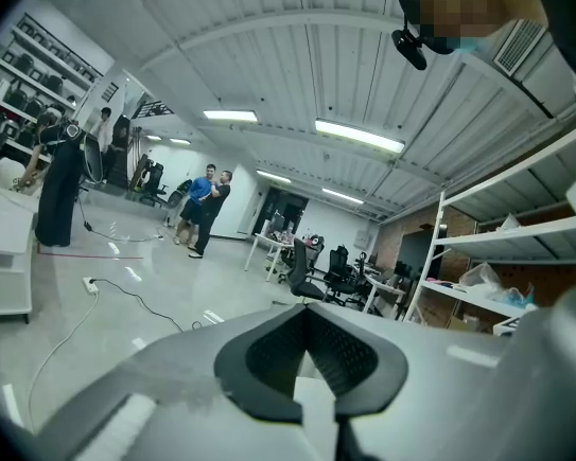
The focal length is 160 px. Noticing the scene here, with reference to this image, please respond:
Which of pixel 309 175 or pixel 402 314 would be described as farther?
pixel 309 175

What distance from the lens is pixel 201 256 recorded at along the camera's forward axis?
8.144 ft

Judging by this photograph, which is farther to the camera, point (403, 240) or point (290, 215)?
point (290, 215)

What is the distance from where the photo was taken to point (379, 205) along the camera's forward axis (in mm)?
3751

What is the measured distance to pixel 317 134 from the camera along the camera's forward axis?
2.49m

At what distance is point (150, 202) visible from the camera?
336.9 centimetres

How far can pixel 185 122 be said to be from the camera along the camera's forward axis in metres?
2.99

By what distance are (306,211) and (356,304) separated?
8.508 feet

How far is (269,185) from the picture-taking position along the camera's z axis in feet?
14.68

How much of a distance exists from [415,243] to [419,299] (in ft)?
2.75

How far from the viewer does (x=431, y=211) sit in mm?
2297

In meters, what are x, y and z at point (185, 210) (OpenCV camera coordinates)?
(-1.826, -0.340, 2.567)

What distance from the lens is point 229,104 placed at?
2.41m

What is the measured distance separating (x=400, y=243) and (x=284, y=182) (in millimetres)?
3343

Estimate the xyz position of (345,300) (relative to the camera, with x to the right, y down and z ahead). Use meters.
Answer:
(1.174, 1.473, 3.063)

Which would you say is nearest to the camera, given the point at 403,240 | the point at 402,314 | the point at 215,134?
the point at 402,314

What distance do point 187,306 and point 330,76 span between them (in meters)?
2.81

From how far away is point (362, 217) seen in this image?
4.03 m

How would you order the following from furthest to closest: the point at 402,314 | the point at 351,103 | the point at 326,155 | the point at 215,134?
1. the point at 215,134
2. the point at 326,155
3. the point at 402,314
4. the point at 351,103

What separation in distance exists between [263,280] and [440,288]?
2.47 meters

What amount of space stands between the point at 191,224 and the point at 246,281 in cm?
147.5

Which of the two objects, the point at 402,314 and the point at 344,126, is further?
the point at 402,314

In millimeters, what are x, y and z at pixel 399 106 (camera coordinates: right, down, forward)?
(1276, -1438, 1293)
